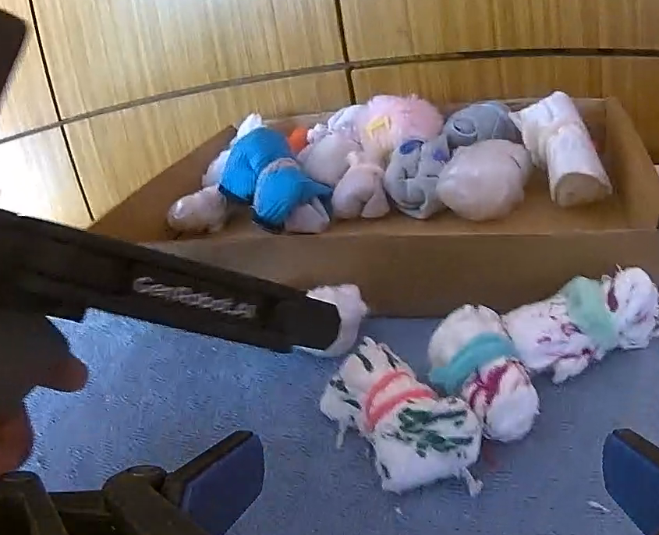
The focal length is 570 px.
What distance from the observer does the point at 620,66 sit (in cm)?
36.0

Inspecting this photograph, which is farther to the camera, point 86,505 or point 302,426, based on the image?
point 302,426

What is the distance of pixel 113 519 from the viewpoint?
0.260 ft

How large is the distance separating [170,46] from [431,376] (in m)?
0.41

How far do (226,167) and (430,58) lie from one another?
0.571ft

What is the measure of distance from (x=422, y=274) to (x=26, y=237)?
0.16 m

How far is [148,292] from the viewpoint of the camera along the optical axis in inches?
5.97

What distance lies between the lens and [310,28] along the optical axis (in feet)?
1.41

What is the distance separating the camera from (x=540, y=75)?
1.268 ft

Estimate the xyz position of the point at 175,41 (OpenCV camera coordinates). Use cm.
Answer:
(-14.2, -19.7, 47.2)

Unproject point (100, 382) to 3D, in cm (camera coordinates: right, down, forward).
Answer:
(-11.8, 5.5, 27.4)

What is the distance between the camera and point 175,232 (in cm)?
39.6

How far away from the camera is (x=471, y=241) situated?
0.23 m

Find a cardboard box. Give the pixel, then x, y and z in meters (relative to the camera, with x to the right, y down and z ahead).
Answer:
(437,260), at (0.045, -0.003, 0.240)

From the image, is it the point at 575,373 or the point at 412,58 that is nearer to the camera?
the point at 575,373

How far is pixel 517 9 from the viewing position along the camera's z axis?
367 mm

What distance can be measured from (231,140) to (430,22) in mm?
185

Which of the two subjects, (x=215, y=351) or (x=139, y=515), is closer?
(x=139, y=515)
